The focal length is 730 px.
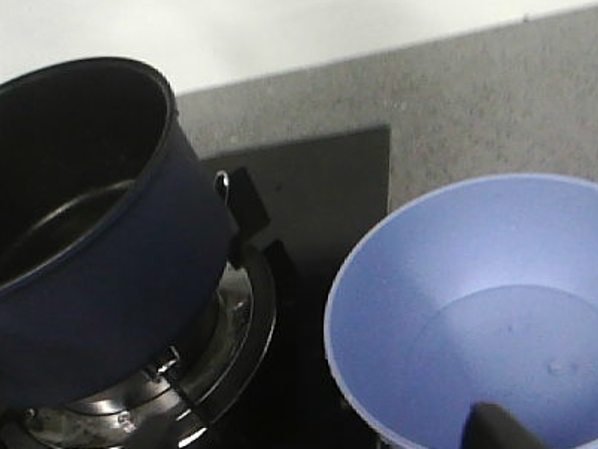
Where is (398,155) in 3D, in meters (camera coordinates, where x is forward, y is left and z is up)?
(0.491, -0.067, 0.046)

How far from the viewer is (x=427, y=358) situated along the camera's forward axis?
0.355 m

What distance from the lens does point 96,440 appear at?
0.389 m

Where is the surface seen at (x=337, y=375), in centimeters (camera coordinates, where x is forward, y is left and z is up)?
(29.3, -1.6, -6.1)

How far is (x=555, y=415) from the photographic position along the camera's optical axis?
32.0cm

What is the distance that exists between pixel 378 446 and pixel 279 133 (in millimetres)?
276

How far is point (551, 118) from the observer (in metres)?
0.467

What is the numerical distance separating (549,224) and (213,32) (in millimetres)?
345

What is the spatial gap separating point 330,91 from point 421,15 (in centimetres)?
9.0

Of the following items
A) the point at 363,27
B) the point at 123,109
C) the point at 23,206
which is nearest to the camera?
the point at 123,109

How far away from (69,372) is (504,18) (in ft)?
1.350

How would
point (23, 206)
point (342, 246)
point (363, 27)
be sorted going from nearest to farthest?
point (23, 206)
point (342, 246)
point (363, 27)

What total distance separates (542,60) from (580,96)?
5.1 centimetres

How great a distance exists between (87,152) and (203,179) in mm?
75

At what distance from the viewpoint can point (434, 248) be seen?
1.178ft

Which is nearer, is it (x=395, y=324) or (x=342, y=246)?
(x=395, y=324)

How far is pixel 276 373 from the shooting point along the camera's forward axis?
0.394 metres

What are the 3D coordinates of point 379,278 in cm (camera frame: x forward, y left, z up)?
(34.5, -3.8, -2.6)

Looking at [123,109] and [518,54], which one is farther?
[518,54]

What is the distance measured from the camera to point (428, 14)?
564mm

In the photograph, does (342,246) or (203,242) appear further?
(342,246)

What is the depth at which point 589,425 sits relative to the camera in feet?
1.010

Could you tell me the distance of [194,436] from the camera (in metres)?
0.375
